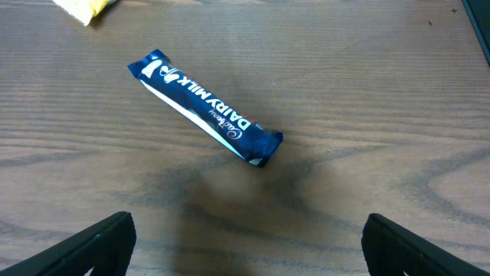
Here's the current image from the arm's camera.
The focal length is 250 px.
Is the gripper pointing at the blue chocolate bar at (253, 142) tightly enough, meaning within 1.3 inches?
yep
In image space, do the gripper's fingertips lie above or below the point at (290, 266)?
above
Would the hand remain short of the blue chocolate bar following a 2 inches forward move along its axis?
yep
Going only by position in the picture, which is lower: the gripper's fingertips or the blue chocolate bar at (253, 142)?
the gripper's fingertips
